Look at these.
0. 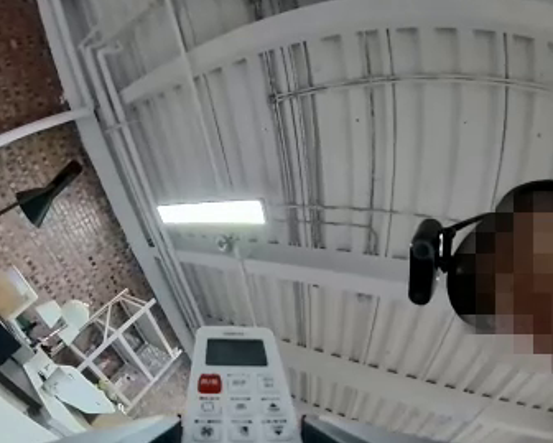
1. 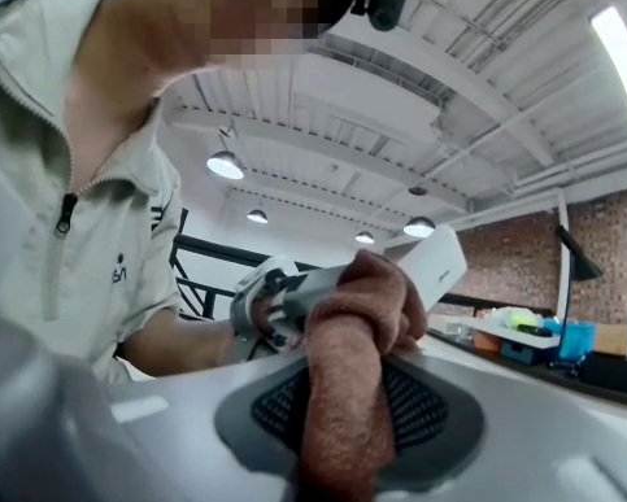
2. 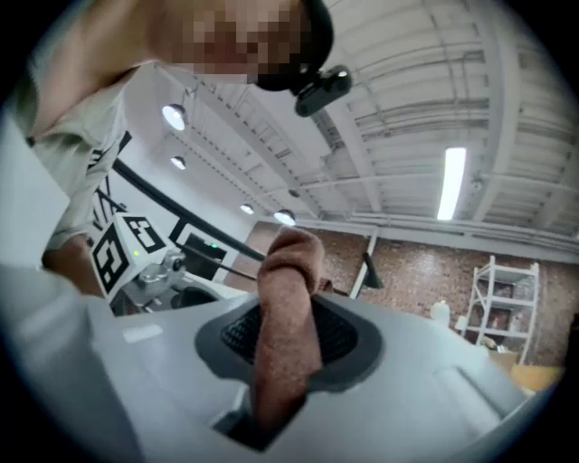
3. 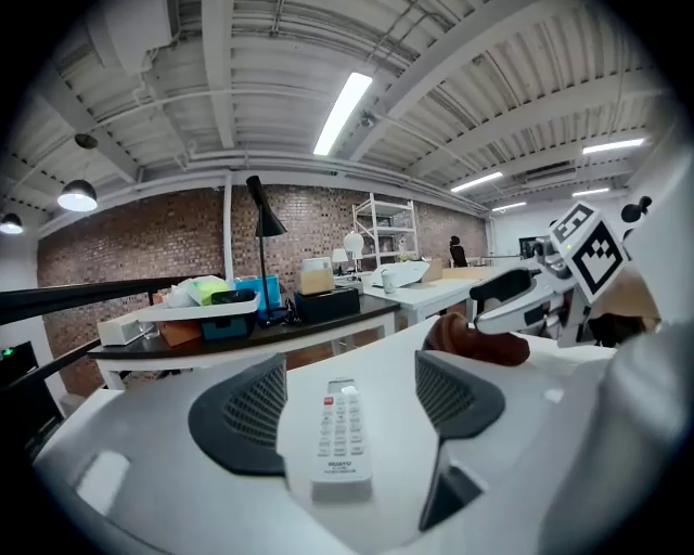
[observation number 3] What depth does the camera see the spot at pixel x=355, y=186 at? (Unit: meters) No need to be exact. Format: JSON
{"answer_m": 3.0}

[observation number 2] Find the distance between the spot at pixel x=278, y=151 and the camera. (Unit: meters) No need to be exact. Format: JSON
{"answer_m": 2.8}

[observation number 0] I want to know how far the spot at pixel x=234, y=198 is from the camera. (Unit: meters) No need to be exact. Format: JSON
{"answer_m": 1.9}

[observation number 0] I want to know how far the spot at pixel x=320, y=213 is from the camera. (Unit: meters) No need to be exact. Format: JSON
{"answer_m": 2.4}

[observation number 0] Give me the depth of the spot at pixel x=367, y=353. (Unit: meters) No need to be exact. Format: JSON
{"answer_m": 2.7}

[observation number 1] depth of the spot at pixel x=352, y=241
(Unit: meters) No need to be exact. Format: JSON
{"answer_m": 5.8}

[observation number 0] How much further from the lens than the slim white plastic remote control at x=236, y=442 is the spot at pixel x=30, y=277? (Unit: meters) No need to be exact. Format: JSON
{"answer_m": 1.7}

